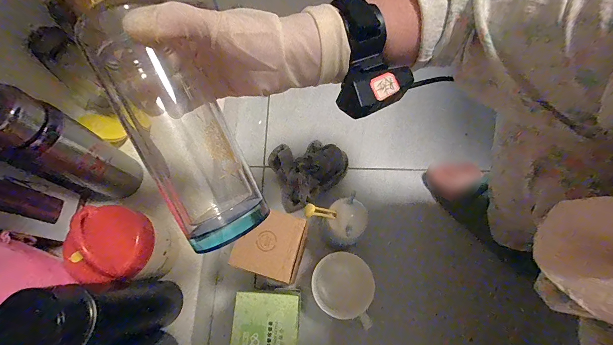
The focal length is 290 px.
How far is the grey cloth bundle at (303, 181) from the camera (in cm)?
58.7
